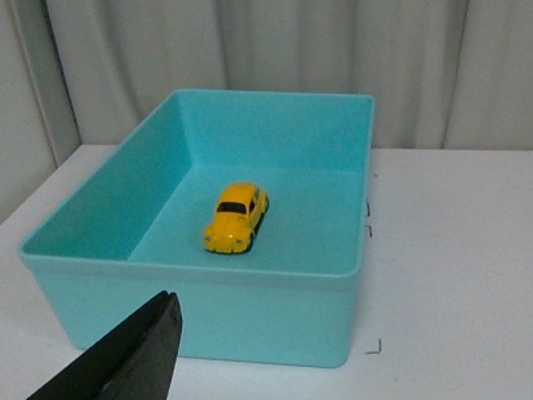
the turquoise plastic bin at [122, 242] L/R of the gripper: left
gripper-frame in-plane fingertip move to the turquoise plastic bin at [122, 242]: left by 0.206 meters and down by 0.218 meters
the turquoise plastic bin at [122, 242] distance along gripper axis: 0.315 meters
